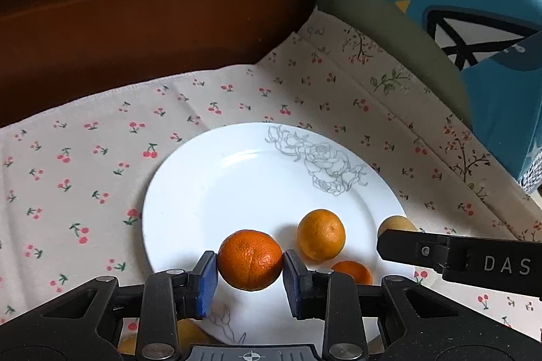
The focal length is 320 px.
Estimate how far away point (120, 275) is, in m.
0.187
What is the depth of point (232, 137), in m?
0.275
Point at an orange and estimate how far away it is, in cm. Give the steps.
Position in the image: (250, 260)
Opposite edges: (250, 229), (250, 291)
Apparent size = 291 - 229 = 62 px
Physical size: about 2.9 cm
Distance = focal length * physical size / apparent size = 320 * 2.9 / 62 = 15.0 cm
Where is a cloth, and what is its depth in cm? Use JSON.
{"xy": [36, 176], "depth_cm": 22.0}
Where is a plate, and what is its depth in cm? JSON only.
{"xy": [208, 193], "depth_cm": 23.9}
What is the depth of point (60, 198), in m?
0.213
